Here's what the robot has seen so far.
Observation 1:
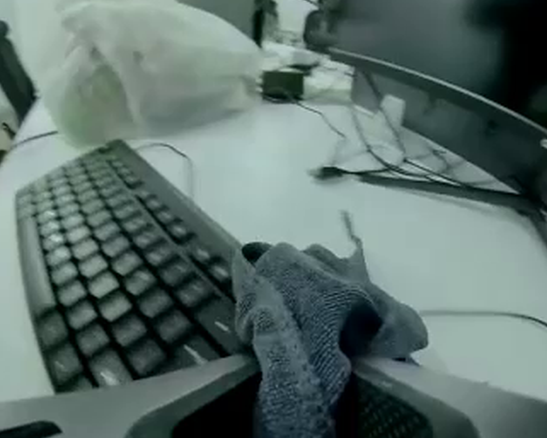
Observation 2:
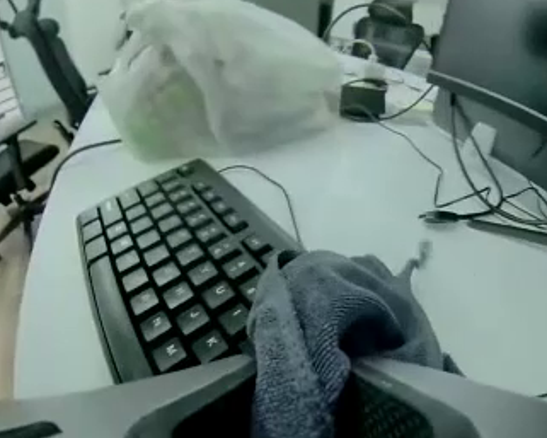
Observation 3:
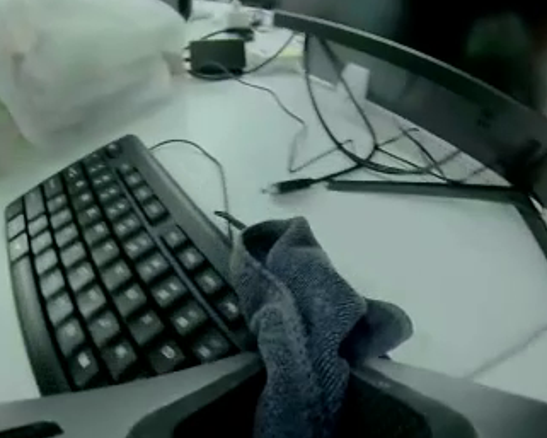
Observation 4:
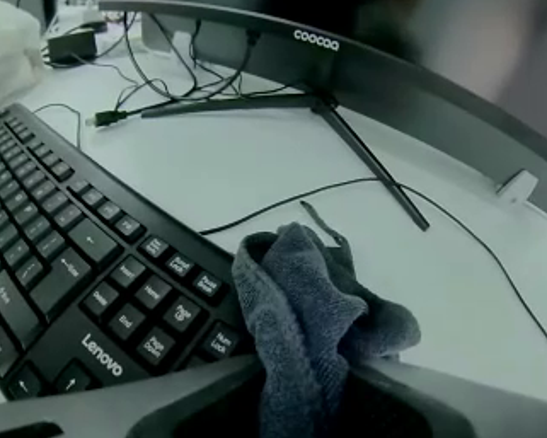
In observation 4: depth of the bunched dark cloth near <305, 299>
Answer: 9.9cm.
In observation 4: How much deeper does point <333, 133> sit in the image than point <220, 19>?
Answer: 7.4cm.
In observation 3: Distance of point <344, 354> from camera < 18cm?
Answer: Yes.
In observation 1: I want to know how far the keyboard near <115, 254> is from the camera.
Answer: 15.7cm.
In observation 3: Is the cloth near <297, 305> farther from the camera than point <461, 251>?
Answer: No.
